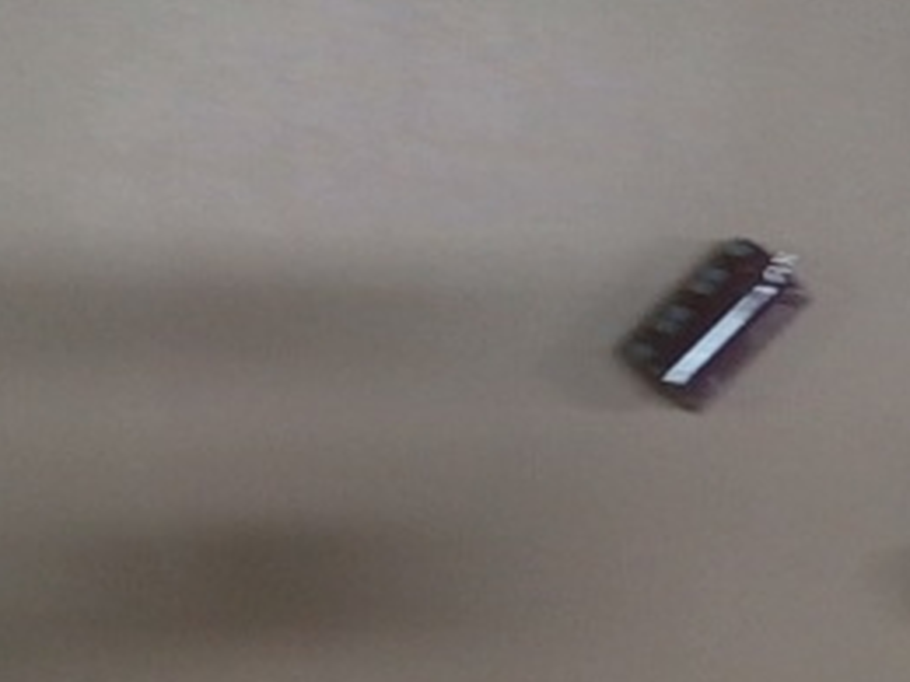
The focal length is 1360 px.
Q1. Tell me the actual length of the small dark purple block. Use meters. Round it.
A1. 0.06 m.

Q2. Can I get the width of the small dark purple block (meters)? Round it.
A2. 0.03 m.

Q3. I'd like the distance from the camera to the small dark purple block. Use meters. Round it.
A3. 0.42 m.

